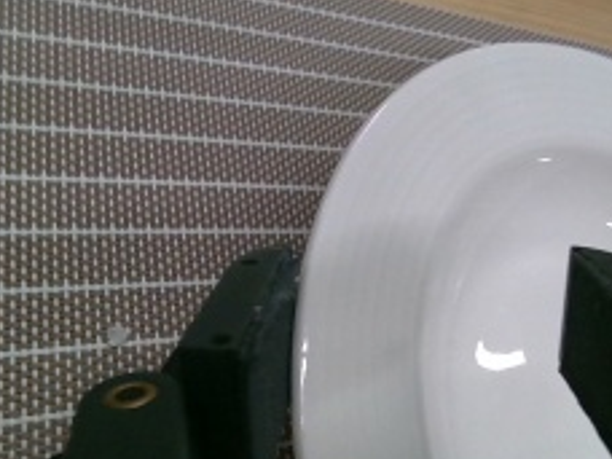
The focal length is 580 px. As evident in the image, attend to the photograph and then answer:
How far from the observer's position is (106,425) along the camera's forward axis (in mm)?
65

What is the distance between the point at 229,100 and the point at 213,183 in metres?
0.027

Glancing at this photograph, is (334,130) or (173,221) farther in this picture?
(334,130)

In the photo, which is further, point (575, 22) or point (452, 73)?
point (575, 22)

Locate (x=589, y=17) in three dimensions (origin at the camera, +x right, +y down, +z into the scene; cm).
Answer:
(12.8, -9.6, 25.3)

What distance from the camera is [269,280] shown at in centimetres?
8.8

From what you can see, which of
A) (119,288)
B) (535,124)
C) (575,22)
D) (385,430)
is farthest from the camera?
(575,22)

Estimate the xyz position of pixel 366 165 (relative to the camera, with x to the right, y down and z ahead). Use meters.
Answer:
(0.013, -0.013, 0.123)

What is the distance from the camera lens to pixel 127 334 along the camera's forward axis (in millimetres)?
127

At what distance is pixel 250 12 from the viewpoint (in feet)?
0.586

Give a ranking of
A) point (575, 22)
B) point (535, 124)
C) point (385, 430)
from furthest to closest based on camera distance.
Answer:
1. point (575, 22)
2. point (535, 124)
3. point (385, 430)

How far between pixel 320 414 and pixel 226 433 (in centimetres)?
2.1

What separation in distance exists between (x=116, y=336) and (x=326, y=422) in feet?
0.176

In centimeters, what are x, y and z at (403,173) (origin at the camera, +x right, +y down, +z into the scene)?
(2.2, -1.2, 12.7)

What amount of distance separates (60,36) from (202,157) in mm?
44

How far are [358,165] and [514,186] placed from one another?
0.178ft

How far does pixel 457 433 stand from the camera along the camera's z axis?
0.456ft

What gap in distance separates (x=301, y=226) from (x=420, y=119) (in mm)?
42

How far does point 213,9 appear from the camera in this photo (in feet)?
0.571

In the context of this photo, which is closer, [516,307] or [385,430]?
[385,430]

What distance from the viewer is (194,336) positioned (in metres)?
0.075

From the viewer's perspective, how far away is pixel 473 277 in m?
0.152

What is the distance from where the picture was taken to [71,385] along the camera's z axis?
0.393 ft
